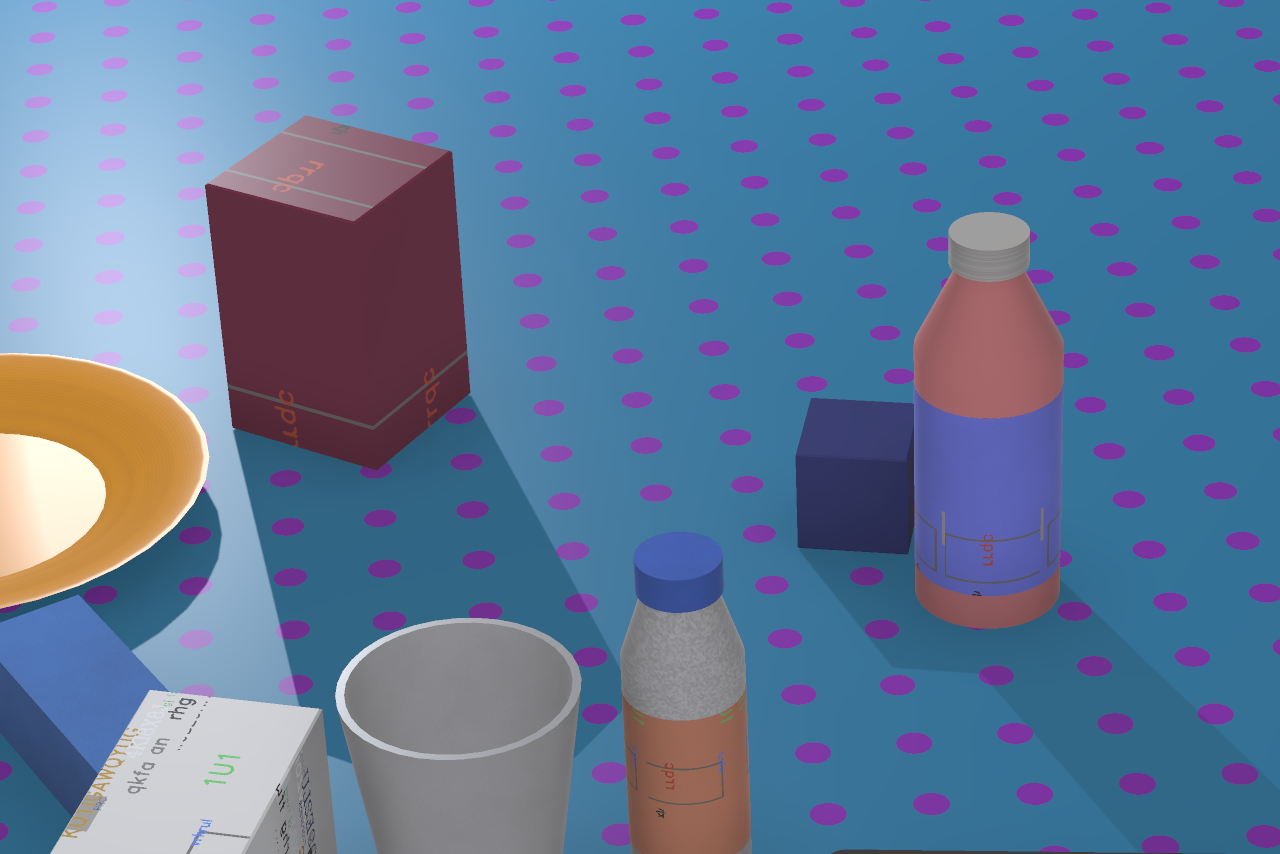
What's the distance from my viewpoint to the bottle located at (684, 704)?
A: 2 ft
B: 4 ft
B: 4 ft
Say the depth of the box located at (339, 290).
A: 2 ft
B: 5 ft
B: 5 ft
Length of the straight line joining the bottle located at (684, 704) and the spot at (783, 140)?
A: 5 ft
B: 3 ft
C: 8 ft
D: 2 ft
D: 2 ft
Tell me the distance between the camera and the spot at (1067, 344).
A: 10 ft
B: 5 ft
B: 5 ft
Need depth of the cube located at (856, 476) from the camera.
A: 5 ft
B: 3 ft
A: 5 ft
